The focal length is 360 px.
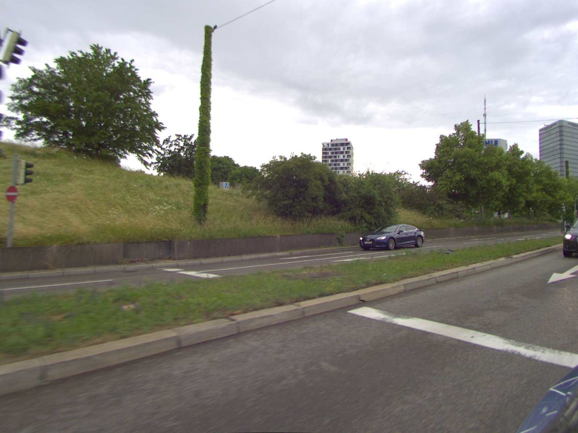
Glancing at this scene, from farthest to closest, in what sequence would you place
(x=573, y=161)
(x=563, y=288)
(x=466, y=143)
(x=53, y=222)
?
(x=573, y=161), (x=466, y=143), (x=53, y=222), (x=563, y=288)

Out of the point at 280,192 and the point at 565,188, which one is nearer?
the point at 280,192

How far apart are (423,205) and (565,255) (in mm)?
19150

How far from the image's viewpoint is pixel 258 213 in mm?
22249

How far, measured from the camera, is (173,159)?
52247mm

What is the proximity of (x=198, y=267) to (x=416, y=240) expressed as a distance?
1320 centimetres

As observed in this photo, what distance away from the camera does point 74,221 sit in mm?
13130

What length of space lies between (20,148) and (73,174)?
6.54 metres

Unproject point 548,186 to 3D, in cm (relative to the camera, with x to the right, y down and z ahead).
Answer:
(3474, -385, 4972)

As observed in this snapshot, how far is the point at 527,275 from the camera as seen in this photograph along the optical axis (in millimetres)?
9305

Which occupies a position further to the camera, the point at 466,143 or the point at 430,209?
the point at 466,143

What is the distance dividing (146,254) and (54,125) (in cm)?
2391

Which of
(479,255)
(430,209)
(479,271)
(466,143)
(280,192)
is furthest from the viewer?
(466,143)

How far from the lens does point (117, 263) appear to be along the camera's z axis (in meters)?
13.7

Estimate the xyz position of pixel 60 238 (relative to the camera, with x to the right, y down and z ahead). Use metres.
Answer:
(-8.50, 0.79, 12.97)

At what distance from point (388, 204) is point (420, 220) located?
5825 millimetres

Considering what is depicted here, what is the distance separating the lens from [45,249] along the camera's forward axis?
1247cm

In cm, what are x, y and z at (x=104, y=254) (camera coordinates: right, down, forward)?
(-708, 142, 1350)

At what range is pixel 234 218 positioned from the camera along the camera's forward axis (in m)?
19.7

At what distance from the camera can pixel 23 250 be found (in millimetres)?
12127

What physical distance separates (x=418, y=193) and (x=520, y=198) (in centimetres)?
1614

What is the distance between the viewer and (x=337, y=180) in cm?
2475
